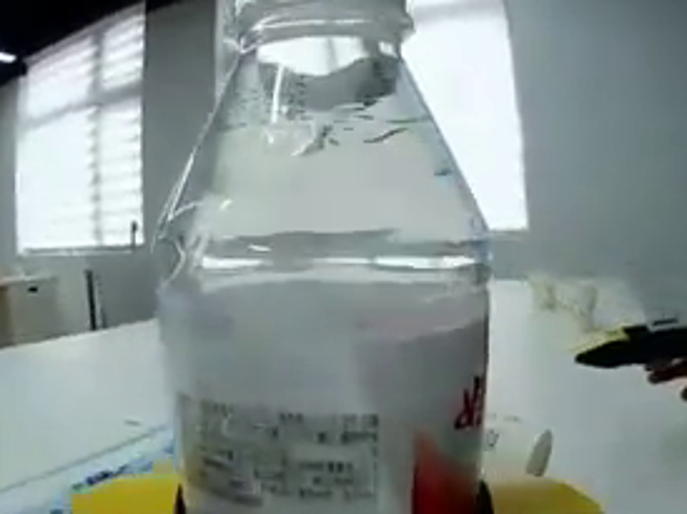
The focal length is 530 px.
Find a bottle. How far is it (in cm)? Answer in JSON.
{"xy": [322, 236], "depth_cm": 7.3}
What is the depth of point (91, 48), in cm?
360.8
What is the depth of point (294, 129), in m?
0.078
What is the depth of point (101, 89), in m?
3.546
